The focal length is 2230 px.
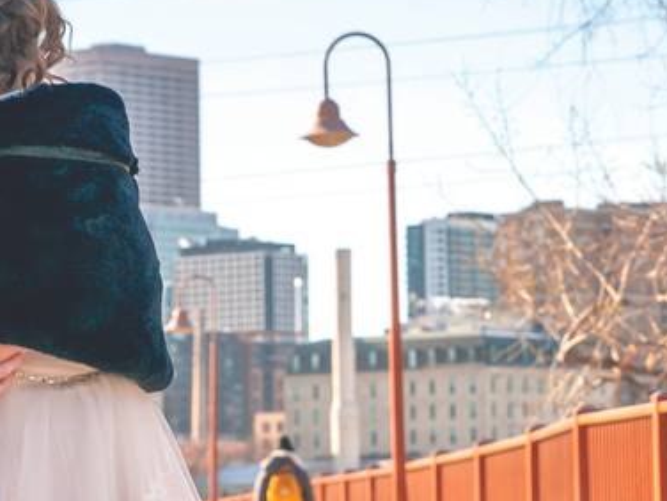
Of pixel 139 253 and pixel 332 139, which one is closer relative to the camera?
pixel 139 253

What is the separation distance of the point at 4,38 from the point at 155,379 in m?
0.63

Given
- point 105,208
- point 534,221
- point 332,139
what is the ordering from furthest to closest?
point 332,139 > point 534,221 > point 105,208

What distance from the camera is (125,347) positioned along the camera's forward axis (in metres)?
3.69

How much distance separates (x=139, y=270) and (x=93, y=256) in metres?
0.09

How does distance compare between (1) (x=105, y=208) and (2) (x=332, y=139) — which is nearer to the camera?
(1) (x=105, y=208)

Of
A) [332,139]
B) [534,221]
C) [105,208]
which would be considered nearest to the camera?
[105,208]

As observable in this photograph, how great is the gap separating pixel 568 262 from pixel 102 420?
16.8m

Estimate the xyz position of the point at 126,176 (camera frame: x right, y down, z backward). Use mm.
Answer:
(-348, -124, -3765)

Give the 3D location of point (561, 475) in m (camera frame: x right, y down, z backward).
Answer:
(1.88, 1.85, -18.31)

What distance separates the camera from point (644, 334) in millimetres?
20021

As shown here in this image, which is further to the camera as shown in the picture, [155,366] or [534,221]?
[534,221]

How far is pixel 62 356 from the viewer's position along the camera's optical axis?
3.66 metres

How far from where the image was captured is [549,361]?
21.1m

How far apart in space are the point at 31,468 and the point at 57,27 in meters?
0.76

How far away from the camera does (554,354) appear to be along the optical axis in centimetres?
2058

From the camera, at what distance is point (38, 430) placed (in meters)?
3.70

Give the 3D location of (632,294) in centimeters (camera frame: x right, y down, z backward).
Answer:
(270, 39, -2015)

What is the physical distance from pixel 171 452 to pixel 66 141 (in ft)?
1.95

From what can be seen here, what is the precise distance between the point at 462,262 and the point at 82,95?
836 inches

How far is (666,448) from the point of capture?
14.5 m

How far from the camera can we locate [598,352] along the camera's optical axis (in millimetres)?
20492

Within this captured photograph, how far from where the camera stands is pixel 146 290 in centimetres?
373
